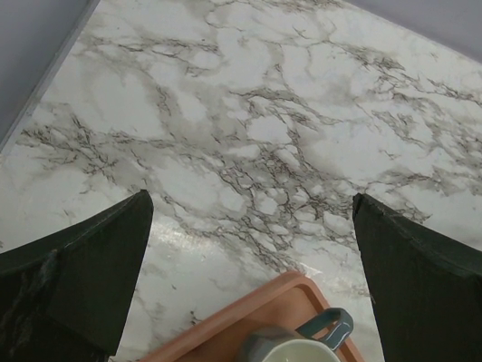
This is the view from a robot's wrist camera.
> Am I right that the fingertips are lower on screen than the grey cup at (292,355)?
no
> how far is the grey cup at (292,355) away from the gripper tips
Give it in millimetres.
186
